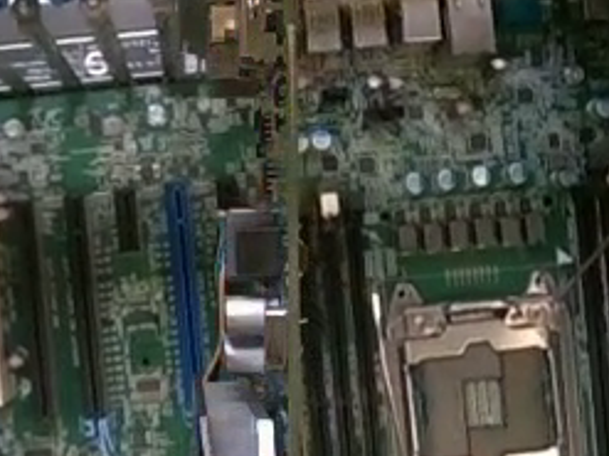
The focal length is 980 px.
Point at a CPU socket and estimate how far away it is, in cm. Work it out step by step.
Position in the image: (479, 378)
Endpoints: (392, 411), (574, 394)
Span in the image = sqrt((574 - 392)^2 + (411 - 394)^2) = 183 px
Actual span ≈ 7.4 cm
Distance = focal length * actual span / span in the image = 980 * 7.4 / 183 = 39.6 cm
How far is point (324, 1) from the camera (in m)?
0.368
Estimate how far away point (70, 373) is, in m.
0.397
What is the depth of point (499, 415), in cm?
39.3
